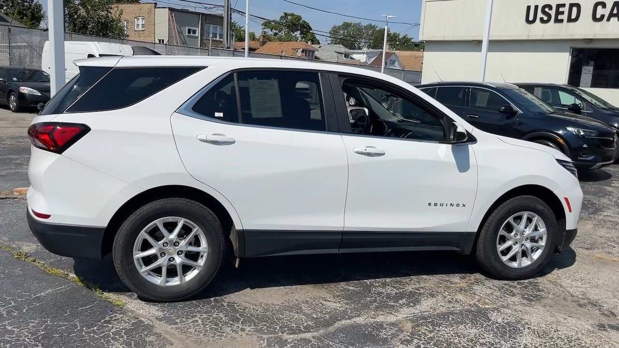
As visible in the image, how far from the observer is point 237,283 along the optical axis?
168 inches

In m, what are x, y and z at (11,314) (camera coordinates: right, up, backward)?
(-2.05, -0.97, -3.57)

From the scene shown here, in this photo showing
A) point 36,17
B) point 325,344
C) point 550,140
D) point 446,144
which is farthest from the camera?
point 36,17

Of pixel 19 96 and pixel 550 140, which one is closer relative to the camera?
pixel 550 140

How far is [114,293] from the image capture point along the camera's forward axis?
3988 mm

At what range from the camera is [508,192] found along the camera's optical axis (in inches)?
175

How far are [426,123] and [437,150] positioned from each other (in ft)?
1.13

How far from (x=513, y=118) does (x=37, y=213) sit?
8063 mm

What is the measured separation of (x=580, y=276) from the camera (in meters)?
4.81

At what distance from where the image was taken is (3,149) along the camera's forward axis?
32.1ft

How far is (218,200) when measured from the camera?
3740 millimetres

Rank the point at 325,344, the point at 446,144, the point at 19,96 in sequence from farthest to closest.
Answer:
the point at 19,96, the point at 446,144, the point at 325,344

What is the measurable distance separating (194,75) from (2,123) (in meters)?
12.3

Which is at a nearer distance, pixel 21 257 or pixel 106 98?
pixel 106 98

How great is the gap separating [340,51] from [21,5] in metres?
42.8

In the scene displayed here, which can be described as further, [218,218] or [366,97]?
[366,97]

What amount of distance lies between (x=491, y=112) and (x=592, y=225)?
11.6 ft

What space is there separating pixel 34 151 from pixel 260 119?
161 centimetres

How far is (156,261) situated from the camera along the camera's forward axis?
3.74 metres

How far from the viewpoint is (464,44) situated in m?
20.8

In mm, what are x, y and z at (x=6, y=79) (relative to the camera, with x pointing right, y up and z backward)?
(-9847, 3057, -16891)

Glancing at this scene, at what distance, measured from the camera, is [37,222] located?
11.7 feet

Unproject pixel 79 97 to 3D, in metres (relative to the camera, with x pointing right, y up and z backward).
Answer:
(-1.62, 0.54, -3.65)
